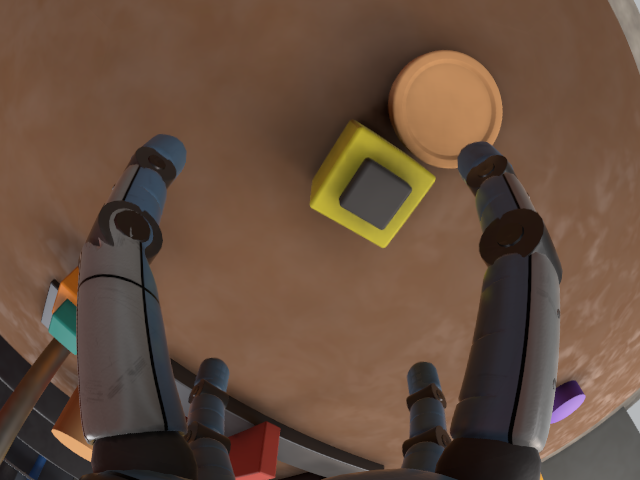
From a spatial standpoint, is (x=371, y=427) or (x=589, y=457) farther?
(x=589, y=457)

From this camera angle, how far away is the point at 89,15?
127 mm

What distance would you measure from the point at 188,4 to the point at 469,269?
26.2 cm

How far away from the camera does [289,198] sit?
0.621ft

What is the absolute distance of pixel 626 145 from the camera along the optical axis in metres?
0.159

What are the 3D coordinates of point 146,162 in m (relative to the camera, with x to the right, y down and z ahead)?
(-0.053, -0.024, 0.082)

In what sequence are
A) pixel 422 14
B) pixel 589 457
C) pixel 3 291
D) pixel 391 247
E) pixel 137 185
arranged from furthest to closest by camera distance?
pixel 589 457 > pixel 3 291 > pixel 391 247 > pixel 422 14 > pixel 137 185

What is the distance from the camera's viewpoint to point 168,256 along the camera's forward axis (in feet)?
0.688

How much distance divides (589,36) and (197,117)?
0.282m

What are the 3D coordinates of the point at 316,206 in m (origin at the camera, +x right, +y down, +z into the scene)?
(-0.002, -0.016, 0.144)

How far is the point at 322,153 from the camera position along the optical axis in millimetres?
176

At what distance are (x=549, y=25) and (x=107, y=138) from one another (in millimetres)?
311

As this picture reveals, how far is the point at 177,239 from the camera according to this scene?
203 mm

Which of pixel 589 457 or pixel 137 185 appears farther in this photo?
pixel 589 457

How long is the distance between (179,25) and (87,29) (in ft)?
0.253

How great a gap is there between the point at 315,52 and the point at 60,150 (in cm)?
20.1

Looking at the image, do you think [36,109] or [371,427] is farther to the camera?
[371,427]

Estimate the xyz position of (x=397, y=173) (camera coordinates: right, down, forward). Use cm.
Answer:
(3.6, -3.1, 13.6)

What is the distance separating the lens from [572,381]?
0.295 metres

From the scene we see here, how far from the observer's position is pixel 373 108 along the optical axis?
0.537 feet

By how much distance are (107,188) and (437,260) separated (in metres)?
0.245

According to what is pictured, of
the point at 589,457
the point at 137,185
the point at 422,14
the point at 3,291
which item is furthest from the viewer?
the point at 589,457

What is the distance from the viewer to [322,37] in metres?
0.145
